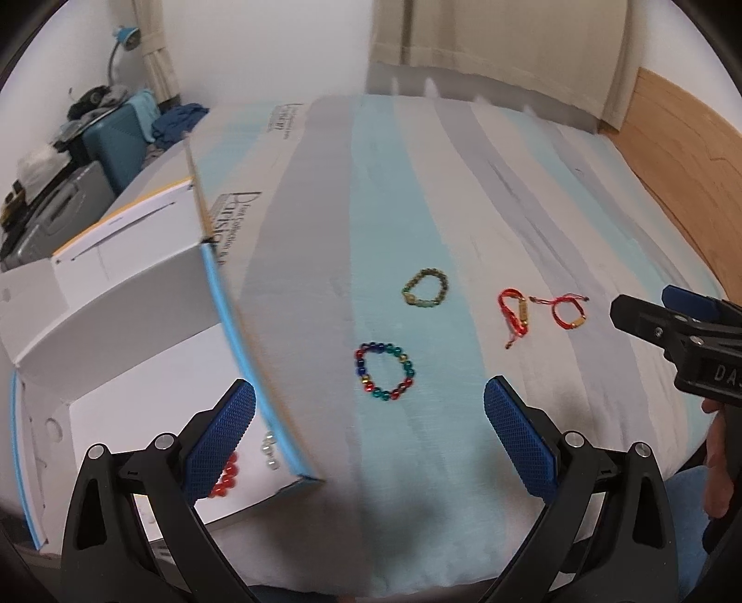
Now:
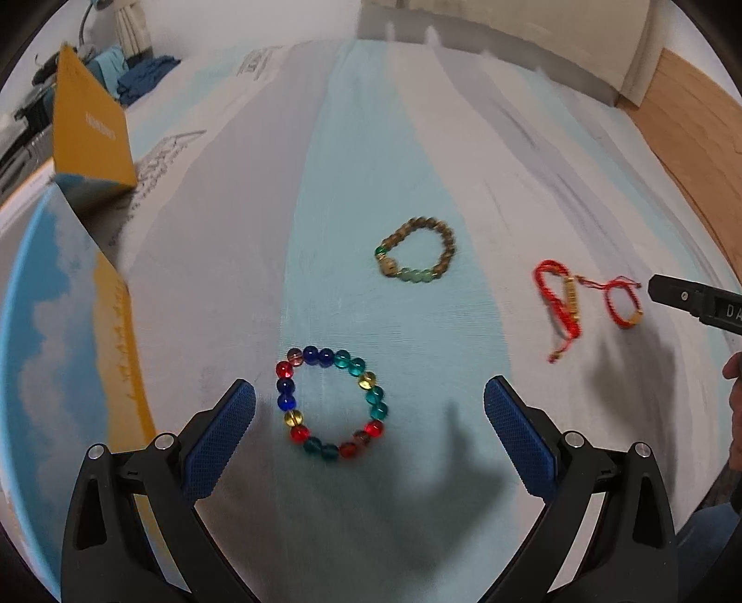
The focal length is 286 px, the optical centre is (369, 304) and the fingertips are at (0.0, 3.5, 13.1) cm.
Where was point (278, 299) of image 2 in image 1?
[350, 314]
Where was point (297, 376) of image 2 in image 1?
[366, 358]
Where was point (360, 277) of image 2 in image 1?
[395, 305]
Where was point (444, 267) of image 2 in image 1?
[442, 298]
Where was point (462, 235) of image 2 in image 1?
[452, 277]
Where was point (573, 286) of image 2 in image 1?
[525, 303]
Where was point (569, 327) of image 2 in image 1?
[518, 329]
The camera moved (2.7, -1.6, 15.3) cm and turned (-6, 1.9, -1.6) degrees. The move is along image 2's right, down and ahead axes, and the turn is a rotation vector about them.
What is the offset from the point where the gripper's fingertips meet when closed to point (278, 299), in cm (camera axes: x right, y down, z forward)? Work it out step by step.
Same point in image 1: (350, 314)
Lens distortion: too large to triangulate
Depth by eye ≈ 18.0 cm
Right of the camera ≈ -5.9 cm
Down from the camera ≈ -0.3 cm
From the fingertips = (right, down, depth) − fingertips = (-5.9, -0.3, 18.0) − (0.0, 3.5, 13.1) = (-5.9, -3.8, 4.9) cm
Would the fingertips close on that exact spot? no
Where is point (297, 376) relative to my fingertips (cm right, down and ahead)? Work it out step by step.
Same point in image 1: (366, 358)
Lens distortion: small
Without the rotation = (366, 358) rotated by (6, -1.9, 1.6) degrees = (356, 327)
Parallax in x = 356 − 297 = 59 px
Pixels from centre = 356 − 369 = -13 px
Depth = (focal length × move right − pixels from centre × move ahead) ÷ parallax = (286 × 2.7 − (-13) × 15.3) ÷ 59 = (772.2 − (-198.9)) ÷ 59 = 971.1 ÷ 59 = 16.5 cm
Right of the camera ≈ -4.3 cm
Down from the camera ≈ 4.3 cm
From the fingertips = (right, down, depth) − fingertips = (-4.3, 4.3, 16.5) − (0.0, 3.5, 13.1) = (-4.3, 0.8, 3.4) cm
Would the fingertips close on that exact spot? no
